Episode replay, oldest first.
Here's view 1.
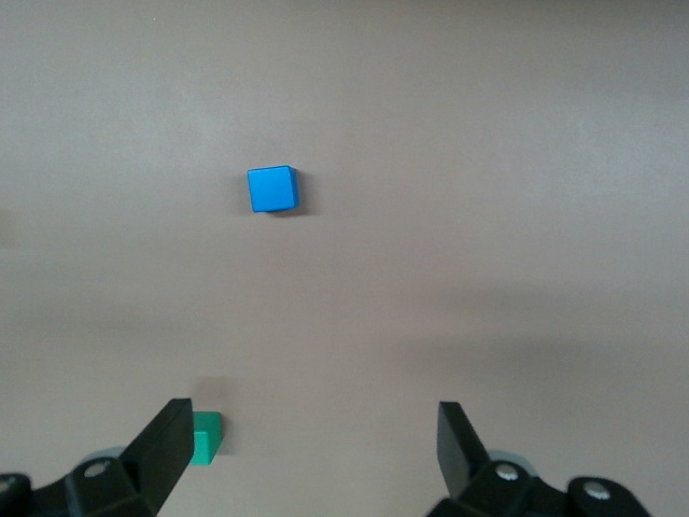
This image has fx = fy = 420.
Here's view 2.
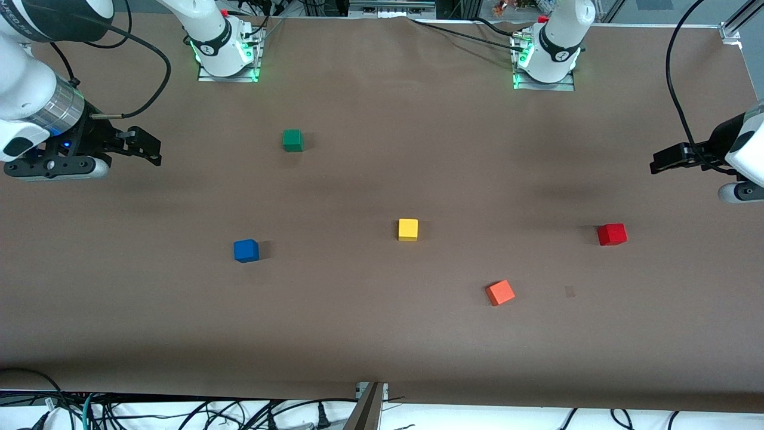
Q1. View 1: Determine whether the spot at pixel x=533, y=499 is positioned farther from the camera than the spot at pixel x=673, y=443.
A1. no

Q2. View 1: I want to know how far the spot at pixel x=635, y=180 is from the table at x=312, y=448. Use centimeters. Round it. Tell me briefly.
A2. approx 56 centimeters

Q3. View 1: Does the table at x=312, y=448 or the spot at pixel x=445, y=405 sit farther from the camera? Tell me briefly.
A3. The farther one is the table at x=312, y=448.

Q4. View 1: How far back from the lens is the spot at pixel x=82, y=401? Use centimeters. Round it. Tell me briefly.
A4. 58 centimeters.

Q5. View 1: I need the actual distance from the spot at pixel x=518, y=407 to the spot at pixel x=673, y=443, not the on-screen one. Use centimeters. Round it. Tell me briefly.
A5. Just about 23 centimeters.

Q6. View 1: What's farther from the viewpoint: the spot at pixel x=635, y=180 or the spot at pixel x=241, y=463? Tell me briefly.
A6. Looks like the spot at pixel x=241, y=463.

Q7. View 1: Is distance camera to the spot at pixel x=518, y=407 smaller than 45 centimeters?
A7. no

